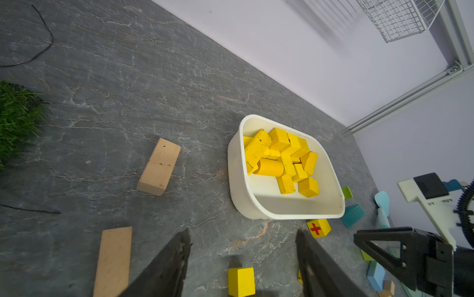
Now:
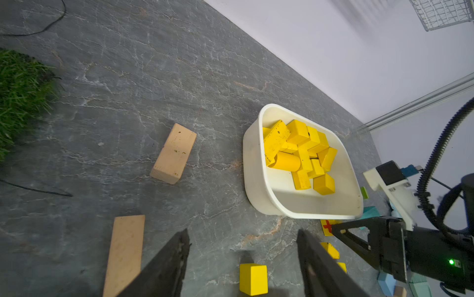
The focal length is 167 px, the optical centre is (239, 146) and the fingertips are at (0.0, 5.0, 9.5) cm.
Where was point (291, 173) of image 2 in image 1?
[276, 178]
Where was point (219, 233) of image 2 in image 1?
[207, 240]
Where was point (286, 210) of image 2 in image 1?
[270, 213]
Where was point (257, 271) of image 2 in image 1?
[243, 273]
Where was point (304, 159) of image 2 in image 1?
[287, 164]
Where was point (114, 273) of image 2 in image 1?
[102, 284]
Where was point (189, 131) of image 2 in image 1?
[174, 145]
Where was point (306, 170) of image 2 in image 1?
[290, 175]
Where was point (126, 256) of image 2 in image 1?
[114, 267]
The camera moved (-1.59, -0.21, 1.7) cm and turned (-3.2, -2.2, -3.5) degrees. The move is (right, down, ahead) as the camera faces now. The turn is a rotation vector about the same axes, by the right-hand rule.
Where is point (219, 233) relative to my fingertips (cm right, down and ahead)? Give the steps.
Match in image 1: (207, 240)
Lens distortion: small
With the camera's turn undone = (207, 240) rotated by (3.2, 2.2, 3.5) degrees = (209, 226)
Parallax in x = 209 - 219 = -10 px
Pixels from centre = 209 - 239 = -30 px
Depth = (focal length × move right - pixels from centre × move ahead) / parallax = (167 × (-1.59) - (-30) × 1.7) / (-10) = (-265.53 - (-51)) / (-10) = -214.53 / (-10) = 21.5 cm
Right of the camera ≈ -2.5 cm
Down from the camera ≈ 10.5 cm
From the fingertips = (right, down, depth) - fingertips = (-2.5, 10.5, 21.5) - (0.0, 5.0, 9.5) = (-2.5, 5.5, 12.0) cm
Between the fingers? no
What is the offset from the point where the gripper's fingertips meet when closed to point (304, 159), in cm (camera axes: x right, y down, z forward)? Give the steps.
Match in image 1: (287, 164)
Lens distortion: small
With the camera's turn undone = (287, 164) rotated by (3.2, 2.2, 3.5) degrees = (293, 158)
Parallax in x = 293 - 304 = -11 px
Pixels from centre = 293 - 239 = 54 px
Depth = (focal length × move right - pixels from centre × move ahead) / parallax = (167 × (-1.59) - 54 × 1.7) / (-11) = (-265.53 - 91.8) / (-11) = -357.33 / (-11) = 32.5 cm
Right of the camera ≈ 12.8 cm
Down from the camera ≈ 2.5 cm
From the fingertips = (right, down, depth) - fingertips = (12.8, 2.5, 32.5) - (0.0, 5.0, 9.5) = (12.8, -2.5, 23.0) cm
Between the fingers? no
